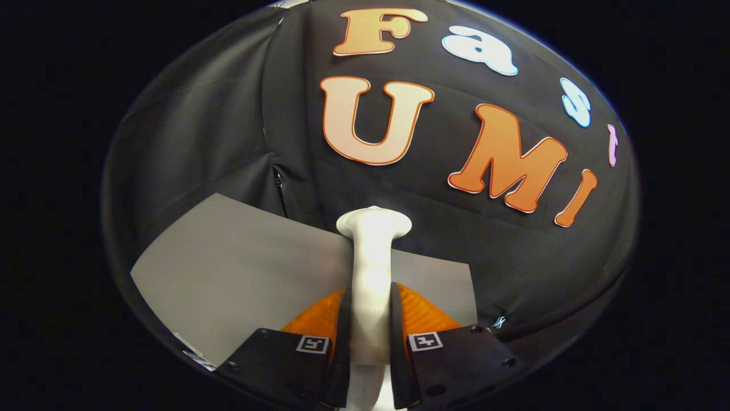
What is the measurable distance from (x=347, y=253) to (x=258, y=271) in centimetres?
12.9

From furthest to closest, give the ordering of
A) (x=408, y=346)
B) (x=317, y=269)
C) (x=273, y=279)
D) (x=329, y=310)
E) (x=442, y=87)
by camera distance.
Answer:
1. (x=442, y=87)
2. (x=317, y=269)
3. (x=273, y=279)
4. (x=329, y=310)
5. (x=408, y=346)

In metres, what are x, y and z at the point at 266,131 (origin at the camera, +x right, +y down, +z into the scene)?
(-0.390, -0.357, 0.568)

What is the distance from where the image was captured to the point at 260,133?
1.805 feet

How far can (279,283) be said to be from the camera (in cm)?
19.6

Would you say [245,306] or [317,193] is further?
[317,193]

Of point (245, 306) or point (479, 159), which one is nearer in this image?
point (245, 306)

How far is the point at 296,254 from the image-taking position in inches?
9.49

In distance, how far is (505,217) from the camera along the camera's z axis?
501 mm

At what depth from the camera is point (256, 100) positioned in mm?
455

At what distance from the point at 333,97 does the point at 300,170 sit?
0.347 meters

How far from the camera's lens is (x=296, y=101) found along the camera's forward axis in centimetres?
49.0

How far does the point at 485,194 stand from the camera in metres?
0.489

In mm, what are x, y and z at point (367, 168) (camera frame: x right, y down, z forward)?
(-5, -168, 596)

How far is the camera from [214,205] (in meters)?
0.287

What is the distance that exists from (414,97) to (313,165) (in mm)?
456

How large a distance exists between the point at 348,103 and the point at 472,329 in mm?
608
